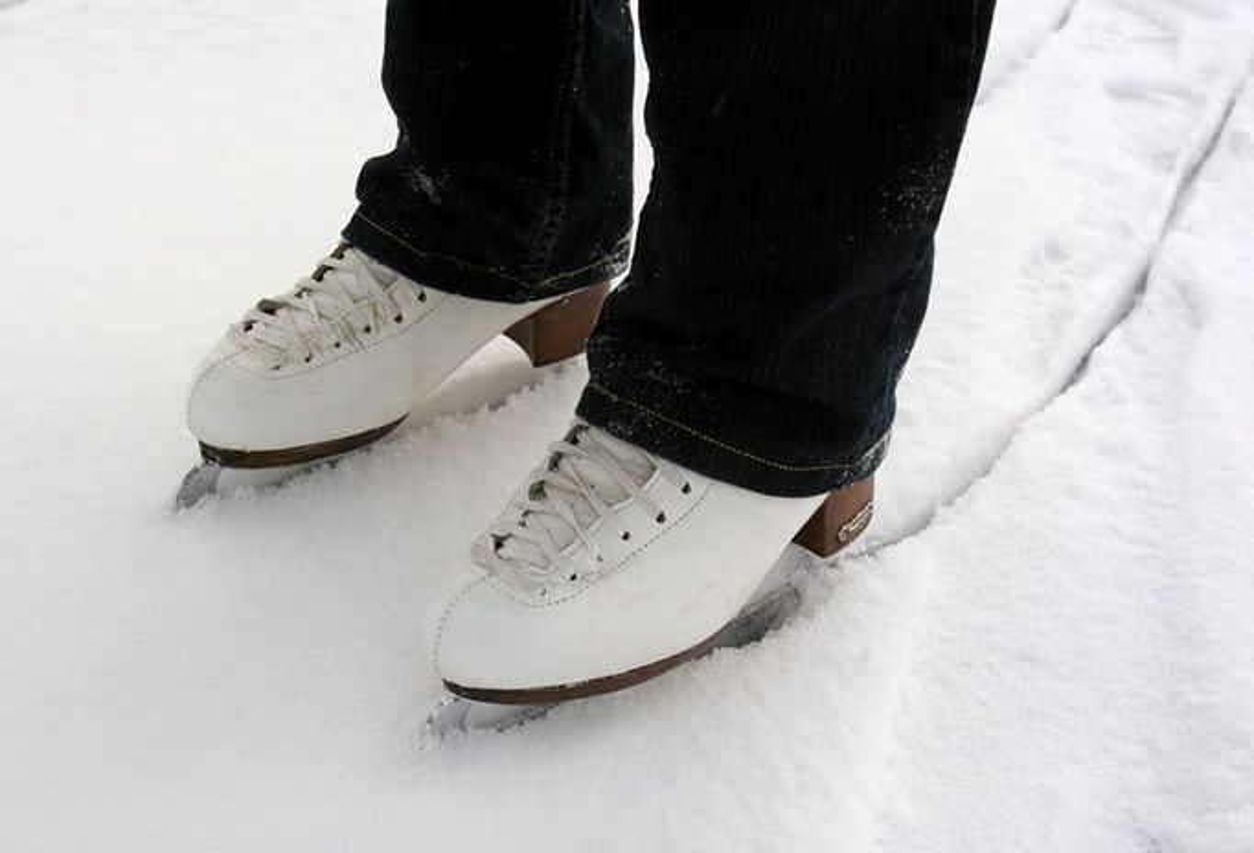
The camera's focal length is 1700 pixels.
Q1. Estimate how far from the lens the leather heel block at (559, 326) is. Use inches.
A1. 41.2 inches

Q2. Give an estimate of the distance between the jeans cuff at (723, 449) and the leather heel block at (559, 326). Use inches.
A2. 9.5 inches

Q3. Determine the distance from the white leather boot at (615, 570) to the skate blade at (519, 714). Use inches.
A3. 3.5 inches

